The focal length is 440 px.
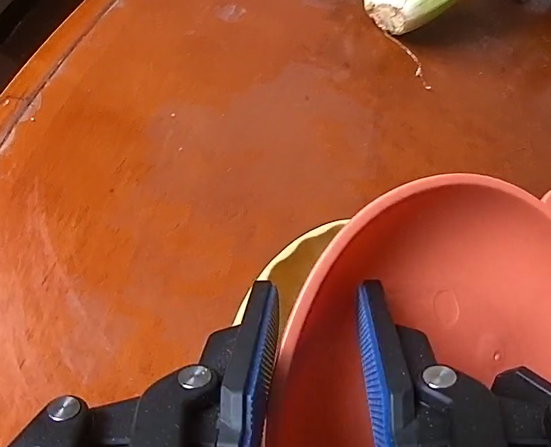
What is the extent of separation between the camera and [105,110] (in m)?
0.184

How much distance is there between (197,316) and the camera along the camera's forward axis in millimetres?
157

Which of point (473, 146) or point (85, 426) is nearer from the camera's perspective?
point (85, 426)

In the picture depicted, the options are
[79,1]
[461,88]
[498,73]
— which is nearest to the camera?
[461,88]

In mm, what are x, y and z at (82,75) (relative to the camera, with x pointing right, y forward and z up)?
(-96, 189, 69)

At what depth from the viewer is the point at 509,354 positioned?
0.136m

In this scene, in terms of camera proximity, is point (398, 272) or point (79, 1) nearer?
point (398, 272)

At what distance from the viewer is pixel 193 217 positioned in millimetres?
175

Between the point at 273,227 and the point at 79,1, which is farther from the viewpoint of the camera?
the point at 79,1

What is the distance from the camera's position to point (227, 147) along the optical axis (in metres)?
0.194

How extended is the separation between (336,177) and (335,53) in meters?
0.091

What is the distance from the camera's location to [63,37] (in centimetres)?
19.6

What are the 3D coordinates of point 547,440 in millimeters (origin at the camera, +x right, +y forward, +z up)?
(48, 61, -41)

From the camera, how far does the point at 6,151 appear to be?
161 millimetres

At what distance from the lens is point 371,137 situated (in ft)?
0.727

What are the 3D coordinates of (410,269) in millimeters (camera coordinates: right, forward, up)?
(43, 133, -15)

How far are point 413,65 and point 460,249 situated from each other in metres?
0.175

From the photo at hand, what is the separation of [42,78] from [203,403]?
17.7cm

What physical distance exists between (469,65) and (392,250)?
0.747ft

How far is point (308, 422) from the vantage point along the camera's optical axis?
10.9 centimetres

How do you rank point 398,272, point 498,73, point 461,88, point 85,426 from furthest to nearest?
point 498,73 → point 461,88 → point 398,272 → point 85,426

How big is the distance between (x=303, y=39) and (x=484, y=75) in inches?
5.81

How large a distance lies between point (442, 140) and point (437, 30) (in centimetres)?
12.1
